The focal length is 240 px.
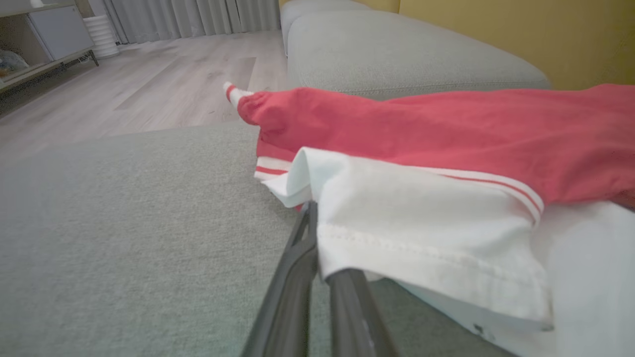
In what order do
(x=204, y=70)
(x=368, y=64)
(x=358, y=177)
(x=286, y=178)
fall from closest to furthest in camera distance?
1. (x=358, y=177)
2. (x=286, y=178)
3. (x=368, y=64)
4. (x=204, y=70)

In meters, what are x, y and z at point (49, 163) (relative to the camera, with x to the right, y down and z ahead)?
(-0.281, -0.027, 0.239)

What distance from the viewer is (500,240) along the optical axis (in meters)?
0.09

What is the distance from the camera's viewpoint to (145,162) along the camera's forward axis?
0.22 meters

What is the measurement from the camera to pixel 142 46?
8.787ft

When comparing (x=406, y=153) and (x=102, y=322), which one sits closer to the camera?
(x=102, y=322)

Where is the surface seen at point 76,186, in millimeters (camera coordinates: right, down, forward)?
(-202, -2, 195)

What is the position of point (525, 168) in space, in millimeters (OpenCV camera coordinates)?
(109, -11, 124)

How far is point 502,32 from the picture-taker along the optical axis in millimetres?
654

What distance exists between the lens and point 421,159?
14.0cm

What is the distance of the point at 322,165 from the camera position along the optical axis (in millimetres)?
104

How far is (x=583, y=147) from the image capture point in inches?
5.02

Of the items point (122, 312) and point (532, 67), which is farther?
point (532, 67)

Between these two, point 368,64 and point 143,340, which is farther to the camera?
point 368,64

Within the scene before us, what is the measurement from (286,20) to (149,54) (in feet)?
5.45

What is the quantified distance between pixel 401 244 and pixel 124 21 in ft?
13.38

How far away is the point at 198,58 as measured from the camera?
2048 mm

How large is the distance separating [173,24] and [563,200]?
386.9 centimetres

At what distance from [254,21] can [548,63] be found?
3.28 metres

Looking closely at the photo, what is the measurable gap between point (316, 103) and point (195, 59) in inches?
93.74

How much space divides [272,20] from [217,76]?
189.4 centimetres

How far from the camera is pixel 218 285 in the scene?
11.8 cm

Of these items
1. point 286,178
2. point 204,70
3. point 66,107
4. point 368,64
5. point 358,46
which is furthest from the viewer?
point 204,70
